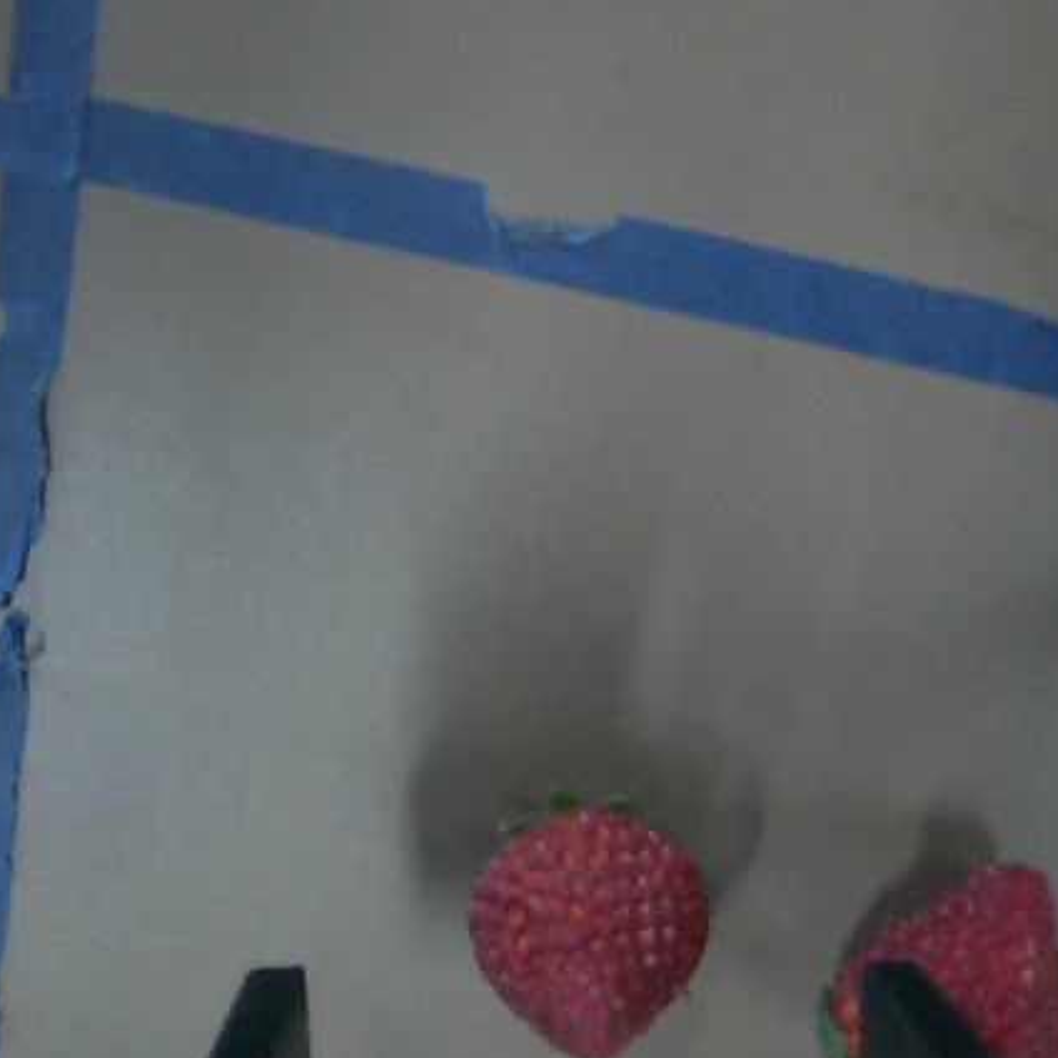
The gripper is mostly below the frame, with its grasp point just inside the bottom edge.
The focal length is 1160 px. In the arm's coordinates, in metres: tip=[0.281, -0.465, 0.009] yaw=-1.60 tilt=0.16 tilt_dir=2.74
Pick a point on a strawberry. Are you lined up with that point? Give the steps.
Strawberry: at (592, 914)
Spot straight below the gripper: (580, 960)
Offset right in the picture ~ 0.001 m
Offset up in the picture ~ 0.023 m
Picture right, in the arm's axes = (cos(yaw), sin(yaw)) = (cos(-1.60), sin(-1.60)) = (-0.029, -1.000)
Picture up, in the arm's axes = (-sin(yaw), cos(yaw)) = (1.000, -0.029)
Move = offset right * picture right + offset up * picture up = 0.001 * (-0.029, -1.000) + 0.023 * (1.000, -0.029) = (0.023, -0.002) m
New position = tip + move = (0.281, -0.465) + (0.023, -0.002) = (0.304, -0.467) m
Distance to move = sqrt(0.023**2 + (-0.002)**2) = 0.023 m
Lined up (within 0.02 m)? 0.023 >= 0.02, so no
